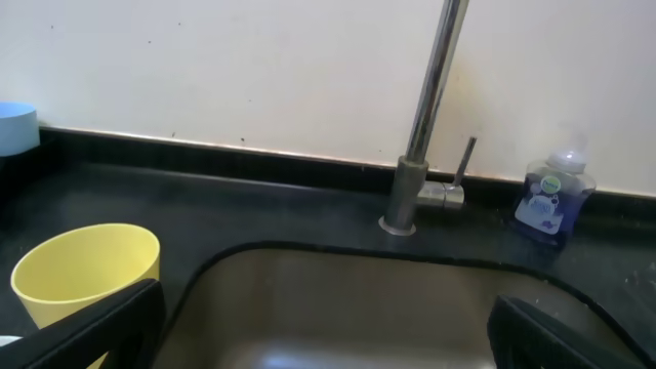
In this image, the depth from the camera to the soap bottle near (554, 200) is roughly 38.7 centimetres.
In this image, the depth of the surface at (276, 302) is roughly 32.3 centimetres.
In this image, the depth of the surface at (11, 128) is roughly 36.9 centimetres.
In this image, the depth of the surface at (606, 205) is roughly 46.3 centimetres.
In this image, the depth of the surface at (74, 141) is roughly 43.1 centimetres.
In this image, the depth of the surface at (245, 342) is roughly 29.5 centimetres.
